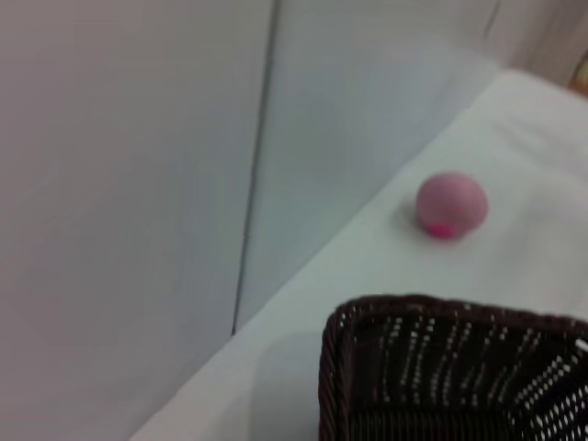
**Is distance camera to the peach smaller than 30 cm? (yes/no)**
No

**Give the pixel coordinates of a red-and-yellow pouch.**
I can't see the red-and-yellow pouch here.

